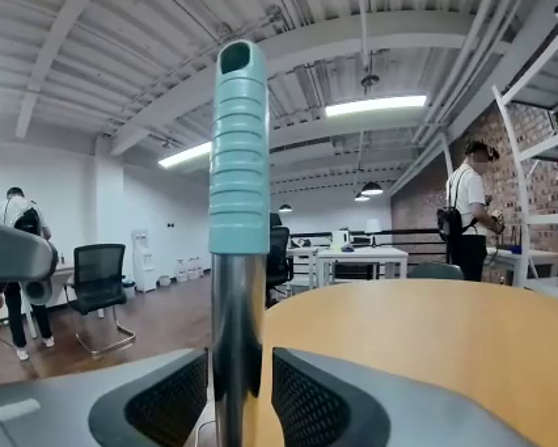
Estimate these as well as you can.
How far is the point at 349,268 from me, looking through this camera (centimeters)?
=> About 333.8 centimeters from the camera.
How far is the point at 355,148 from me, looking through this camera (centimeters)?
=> About 427.1 centimeters from the camera.
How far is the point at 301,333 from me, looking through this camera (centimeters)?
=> About 37.6 centimeters from the camera.
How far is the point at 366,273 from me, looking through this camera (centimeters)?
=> About 324.7 centimeters from the camera.
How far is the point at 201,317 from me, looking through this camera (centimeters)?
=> About 202.8 centimeters from the camera.
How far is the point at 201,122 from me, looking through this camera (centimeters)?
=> About 299.7 centimeters from the camera.
